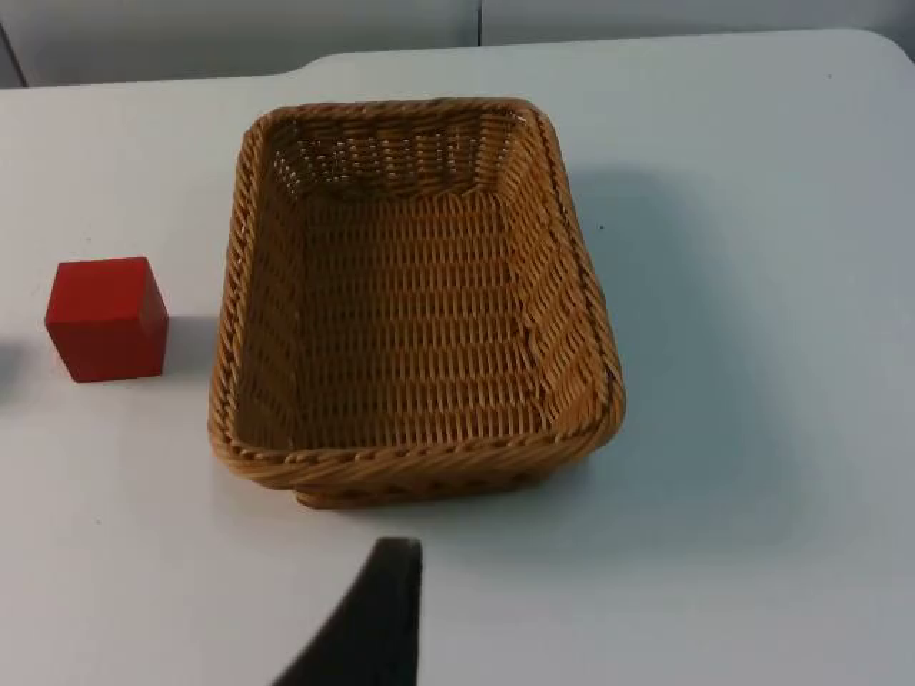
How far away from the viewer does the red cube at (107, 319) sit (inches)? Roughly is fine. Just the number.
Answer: 19
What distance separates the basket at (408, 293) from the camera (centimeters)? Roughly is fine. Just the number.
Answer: 56
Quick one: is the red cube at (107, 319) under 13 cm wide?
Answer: Yep
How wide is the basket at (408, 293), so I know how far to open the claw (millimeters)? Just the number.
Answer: 200
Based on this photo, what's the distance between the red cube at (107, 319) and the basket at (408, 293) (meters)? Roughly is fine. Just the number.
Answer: 0.18
